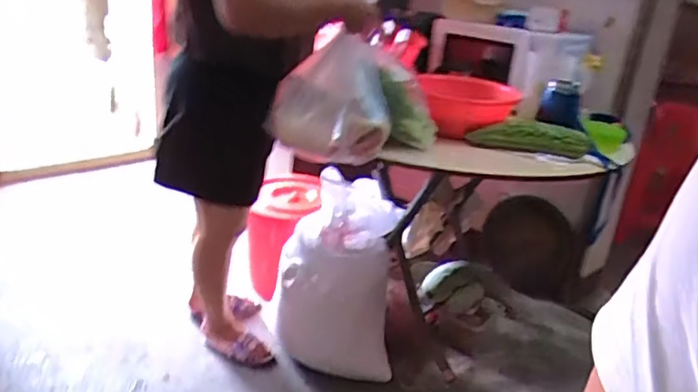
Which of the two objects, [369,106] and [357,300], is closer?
[369,106]

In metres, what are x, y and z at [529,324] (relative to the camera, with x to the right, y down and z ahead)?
(0.606, 0.434, 1.931)

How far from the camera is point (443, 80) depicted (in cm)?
148.4

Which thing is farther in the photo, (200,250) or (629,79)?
(629,79)

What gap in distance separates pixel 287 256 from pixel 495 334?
2.446 feet

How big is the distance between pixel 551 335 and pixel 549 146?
85.8cm

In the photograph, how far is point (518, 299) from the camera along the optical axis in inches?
80.39

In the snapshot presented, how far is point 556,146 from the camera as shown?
1.320 metres

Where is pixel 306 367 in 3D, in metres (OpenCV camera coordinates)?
(-0.124, 0.497, 1.656)

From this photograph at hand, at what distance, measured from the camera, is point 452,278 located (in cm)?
182.3

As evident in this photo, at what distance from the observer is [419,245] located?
2.029 meters

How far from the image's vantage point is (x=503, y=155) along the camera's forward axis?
1.347 meters

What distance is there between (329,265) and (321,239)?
0.072 metres

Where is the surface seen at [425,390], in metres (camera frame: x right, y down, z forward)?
(0.221, 0.560, 1.647)

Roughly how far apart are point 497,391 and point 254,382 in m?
0.712

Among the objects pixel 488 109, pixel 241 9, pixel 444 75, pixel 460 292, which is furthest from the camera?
pixel 460 292

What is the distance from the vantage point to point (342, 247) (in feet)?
5.046

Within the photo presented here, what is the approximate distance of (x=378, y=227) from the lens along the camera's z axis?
164.3cm

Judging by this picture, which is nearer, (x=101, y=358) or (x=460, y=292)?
(x=101, y=358)

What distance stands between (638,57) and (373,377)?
52.86 inches

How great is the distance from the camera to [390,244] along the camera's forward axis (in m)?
1.736

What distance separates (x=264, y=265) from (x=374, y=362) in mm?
556

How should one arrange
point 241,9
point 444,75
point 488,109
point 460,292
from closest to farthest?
point 241,9
point 488,109
point 444,75
point 460,292
